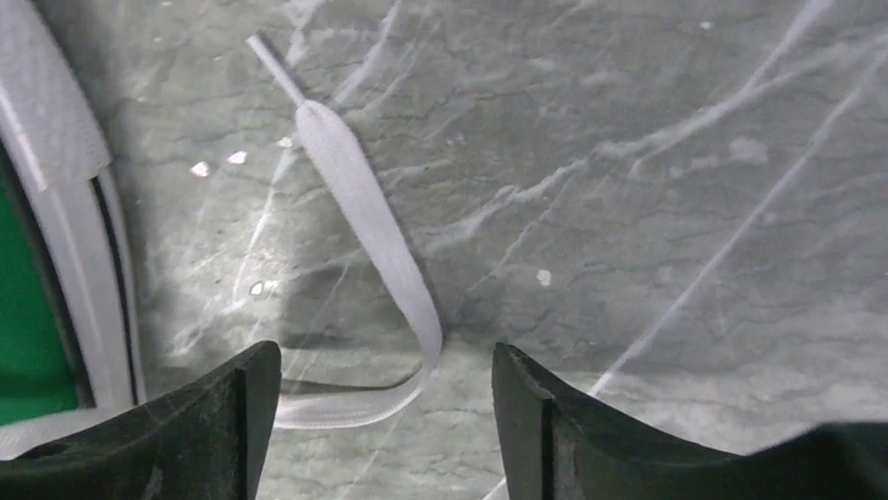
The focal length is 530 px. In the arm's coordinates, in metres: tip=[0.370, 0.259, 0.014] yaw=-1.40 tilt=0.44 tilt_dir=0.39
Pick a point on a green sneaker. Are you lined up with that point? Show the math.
Green sneaker: at (9, 347)
Going straight down, the gripper lands at: (387, 346)
Offset right in the picture: about -0.087 m
Offset up in the picture: about 0.015 m
Picture right, in the arm's axes = (cos(yaw), sin(yaw)) = (cos(-1.40), sin(-1.40)) = (0.170, -0.985)
Picture up, in the arm's axes = (-sin(yaw), cos(yaw)) = (0.985, 0.170)
Move = offset right * picture right + offset up * picture up = -0.087 * (0.170, -0.985) + 0.015 * (0.985, 0.170) = (0.000, 0.088) m
Target = tip + move = (0.370, 0.259) + (0.000, 0.088) = (0.370, 0.347) m
Length of the move = sqrt(0.000^2 + 0.088^2) = 0.088 m
Lined up (within 0.02 m)? 0.088 >= 0.02, so no
